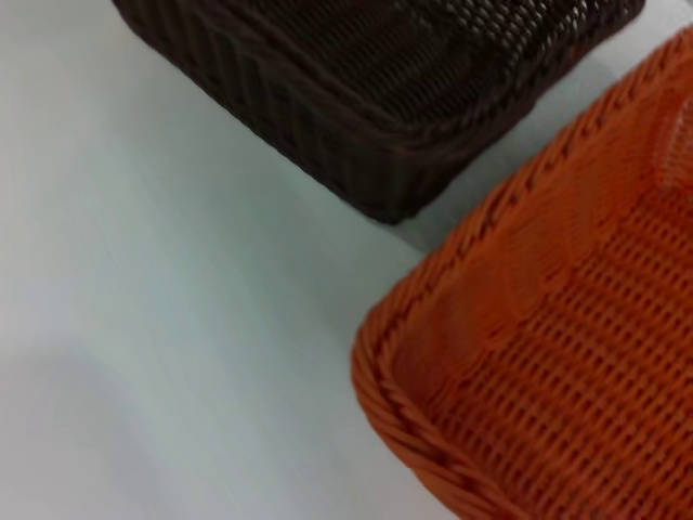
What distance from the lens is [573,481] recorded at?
27.4cm

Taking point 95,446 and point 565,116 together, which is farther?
point 565,116

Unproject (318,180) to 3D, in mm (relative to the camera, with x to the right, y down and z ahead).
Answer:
(-19, -44, 354)

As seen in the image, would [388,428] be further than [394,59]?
No

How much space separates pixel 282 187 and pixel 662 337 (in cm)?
20.5

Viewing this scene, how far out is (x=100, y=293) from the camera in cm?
31.8

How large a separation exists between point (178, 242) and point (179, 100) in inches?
3.79

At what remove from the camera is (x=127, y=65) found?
0.391 meters

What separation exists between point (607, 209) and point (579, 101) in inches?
4.46

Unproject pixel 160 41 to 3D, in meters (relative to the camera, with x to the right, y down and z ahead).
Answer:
(-0.110, -0.125, 0.377)

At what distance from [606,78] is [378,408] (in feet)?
1.067

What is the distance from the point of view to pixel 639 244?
0.336 m

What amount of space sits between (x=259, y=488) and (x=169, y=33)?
240 millimetres

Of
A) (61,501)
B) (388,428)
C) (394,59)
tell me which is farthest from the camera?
(394,59)

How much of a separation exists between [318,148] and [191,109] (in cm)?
10.2

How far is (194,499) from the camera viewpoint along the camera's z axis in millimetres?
276

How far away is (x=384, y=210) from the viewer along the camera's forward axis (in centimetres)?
33.5

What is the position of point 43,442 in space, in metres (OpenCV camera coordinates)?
(-0.132, 0.077, 0.281)

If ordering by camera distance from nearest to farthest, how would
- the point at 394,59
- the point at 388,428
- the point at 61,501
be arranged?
the point at 388,428 < the point at 61,501 < the point at 394,59

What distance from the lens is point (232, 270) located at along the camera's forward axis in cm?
33.1

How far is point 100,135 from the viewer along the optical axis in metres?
0.364

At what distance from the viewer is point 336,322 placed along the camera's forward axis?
32.2 cm

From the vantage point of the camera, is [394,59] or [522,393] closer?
[522,393]
